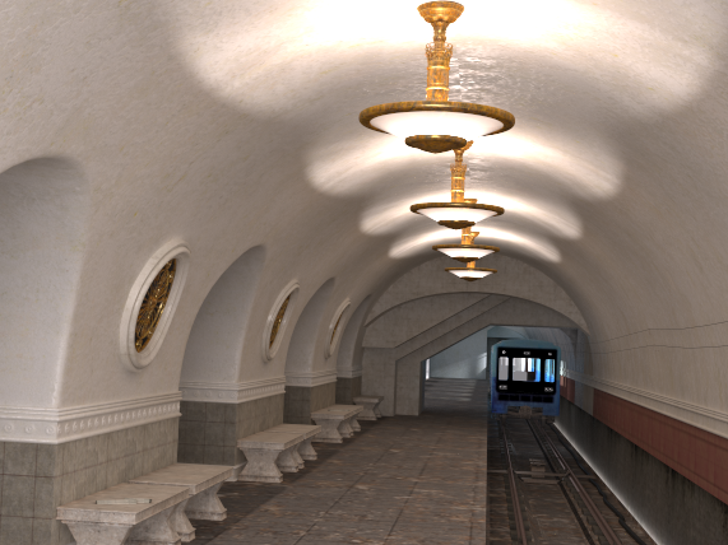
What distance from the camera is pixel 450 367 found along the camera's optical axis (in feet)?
210

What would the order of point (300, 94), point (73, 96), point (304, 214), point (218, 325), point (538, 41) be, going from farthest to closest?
1. point (218, 325)
2. point (304, 214)
3. point (300, 94)
4. point (538, 41)
5. point (73, 96)

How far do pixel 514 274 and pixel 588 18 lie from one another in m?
19.4

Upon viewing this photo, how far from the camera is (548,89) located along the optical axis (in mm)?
9224

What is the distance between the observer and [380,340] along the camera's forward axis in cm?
2746

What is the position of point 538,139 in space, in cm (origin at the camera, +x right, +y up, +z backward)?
(175, 133, -1140)

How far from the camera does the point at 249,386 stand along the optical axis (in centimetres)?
1475

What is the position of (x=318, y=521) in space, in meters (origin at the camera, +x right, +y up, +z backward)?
(-0.46, -2.49, -11.26)

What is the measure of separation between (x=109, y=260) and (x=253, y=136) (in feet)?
5.42

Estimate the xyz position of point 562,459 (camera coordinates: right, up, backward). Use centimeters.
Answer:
(477, -449, -2732)

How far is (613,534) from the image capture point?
1635 cm

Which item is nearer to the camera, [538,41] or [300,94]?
[538,41]

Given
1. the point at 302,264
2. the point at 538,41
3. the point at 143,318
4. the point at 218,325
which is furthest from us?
the point at 302,264

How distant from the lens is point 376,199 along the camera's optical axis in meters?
15.1

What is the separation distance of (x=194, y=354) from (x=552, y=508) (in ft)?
31.3

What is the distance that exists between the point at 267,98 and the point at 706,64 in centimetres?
329

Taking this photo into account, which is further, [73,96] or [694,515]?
[694,515]

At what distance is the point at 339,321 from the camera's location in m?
22.2

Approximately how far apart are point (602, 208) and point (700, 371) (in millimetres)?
2204

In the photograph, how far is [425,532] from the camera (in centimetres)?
1088

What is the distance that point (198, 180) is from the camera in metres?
9.20

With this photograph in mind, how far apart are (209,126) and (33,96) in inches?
98.8

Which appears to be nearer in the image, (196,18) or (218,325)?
(196,18)
